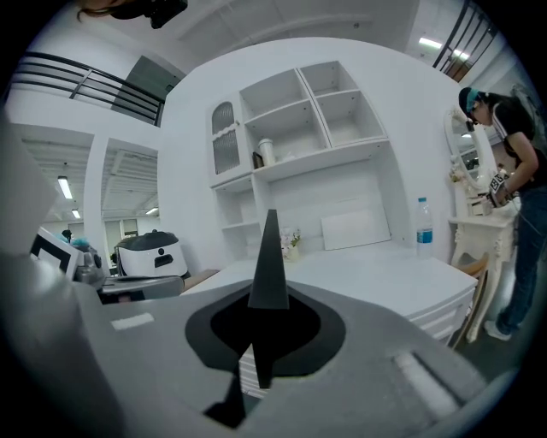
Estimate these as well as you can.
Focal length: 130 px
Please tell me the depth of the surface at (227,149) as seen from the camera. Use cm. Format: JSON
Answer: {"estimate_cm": 66.5}
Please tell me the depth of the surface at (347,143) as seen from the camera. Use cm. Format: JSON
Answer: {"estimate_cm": 47.0}
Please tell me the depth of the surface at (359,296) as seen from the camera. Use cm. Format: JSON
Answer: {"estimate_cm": 27.2}
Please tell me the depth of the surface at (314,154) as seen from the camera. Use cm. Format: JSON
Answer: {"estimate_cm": 52.5}
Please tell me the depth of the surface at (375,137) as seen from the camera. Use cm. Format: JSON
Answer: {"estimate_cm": 42.2}
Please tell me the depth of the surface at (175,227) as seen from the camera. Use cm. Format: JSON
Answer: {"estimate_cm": 126.1}
